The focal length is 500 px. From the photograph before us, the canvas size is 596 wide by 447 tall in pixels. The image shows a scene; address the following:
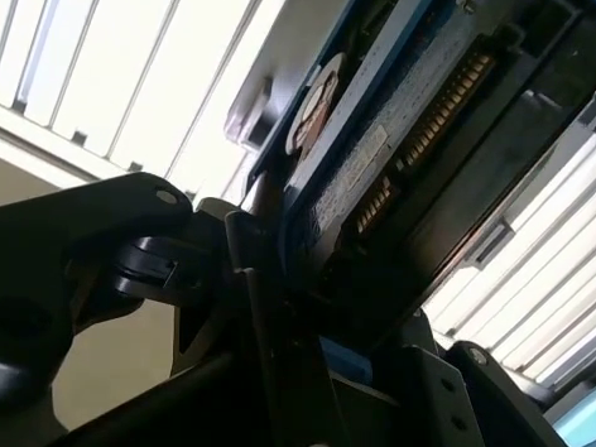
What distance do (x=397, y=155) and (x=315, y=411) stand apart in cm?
5.1

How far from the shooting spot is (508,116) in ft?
0.283

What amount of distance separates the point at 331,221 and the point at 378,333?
0.026m

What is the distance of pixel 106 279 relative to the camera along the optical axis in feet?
0.313

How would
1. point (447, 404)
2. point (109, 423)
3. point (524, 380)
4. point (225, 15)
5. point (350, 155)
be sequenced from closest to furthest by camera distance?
point (109, 423)
point (447, 404)
point (350, 155)
point (225, 15)
point (524, 380)

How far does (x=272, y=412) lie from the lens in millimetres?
66

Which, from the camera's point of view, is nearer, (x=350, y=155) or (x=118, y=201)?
(x=118, y=201)

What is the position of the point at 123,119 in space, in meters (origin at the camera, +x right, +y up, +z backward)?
(-0.113, 0.067, -0.323)

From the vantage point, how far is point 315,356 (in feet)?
0.267

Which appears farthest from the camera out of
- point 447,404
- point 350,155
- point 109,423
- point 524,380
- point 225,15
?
point 524,380

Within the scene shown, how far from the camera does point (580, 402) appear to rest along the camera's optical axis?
40.0 centimetres

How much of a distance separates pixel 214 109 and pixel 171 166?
0.165 ft

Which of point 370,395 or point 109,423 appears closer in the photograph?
point 109,423

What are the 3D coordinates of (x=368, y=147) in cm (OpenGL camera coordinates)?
(1.5, 1.6, -10.8)

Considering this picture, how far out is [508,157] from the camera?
3.43 inches

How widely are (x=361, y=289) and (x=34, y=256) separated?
0.061 metres

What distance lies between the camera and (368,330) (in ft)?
0.343

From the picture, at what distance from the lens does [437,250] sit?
9.6 centimetres

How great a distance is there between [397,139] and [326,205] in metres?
0.025

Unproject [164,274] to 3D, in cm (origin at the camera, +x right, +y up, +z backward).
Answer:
(-2.7, -1.0, -10.0)

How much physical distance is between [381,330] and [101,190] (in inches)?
2.49

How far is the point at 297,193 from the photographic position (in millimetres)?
130

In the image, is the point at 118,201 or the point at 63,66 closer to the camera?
the point at 118,201
